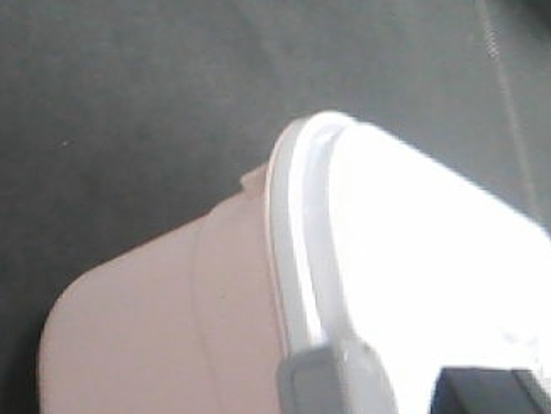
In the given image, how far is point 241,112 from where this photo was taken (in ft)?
1.80

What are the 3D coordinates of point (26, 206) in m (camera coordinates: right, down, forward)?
(-0.107, 0.000, 0.353)

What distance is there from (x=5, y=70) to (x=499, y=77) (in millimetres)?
952

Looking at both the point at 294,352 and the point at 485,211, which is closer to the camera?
the point at 294,352

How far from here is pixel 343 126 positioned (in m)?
0.29

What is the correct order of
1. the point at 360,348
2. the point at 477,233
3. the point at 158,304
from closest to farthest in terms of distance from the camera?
the point at 360,348, the point at 158,304, the point at 477,233

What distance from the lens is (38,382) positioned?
0.33 meters

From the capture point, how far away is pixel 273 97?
59.6 cm

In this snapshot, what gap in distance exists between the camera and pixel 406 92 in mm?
846

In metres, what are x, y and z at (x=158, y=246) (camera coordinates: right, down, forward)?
(-0.043, 0.015, 0.304)

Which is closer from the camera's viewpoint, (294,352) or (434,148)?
(294,352)

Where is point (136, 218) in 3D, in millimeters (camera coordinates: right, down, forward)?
(-70, 5, 416)

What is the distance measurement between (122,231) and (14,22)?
11.0 cm

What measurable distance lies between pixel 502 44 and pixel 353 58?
2.021 feet

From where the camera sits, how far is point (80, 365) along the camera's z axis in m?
0.31

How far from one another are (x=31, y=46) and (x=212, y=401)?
21.0cm

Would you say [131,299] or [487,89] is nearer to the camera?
[131,299]

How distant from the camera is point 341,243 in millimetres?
256

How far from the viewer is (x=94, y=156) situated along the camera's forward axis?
0.40 m

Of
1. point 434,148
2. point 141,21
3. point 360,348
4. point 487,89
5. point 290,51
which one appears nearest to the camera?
point 360,348

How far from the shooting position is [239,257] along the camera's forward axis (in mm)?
271

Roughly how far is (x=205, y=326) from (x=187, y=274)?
0.071 feet

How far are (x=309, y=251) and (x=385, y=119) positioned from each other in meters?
0.53
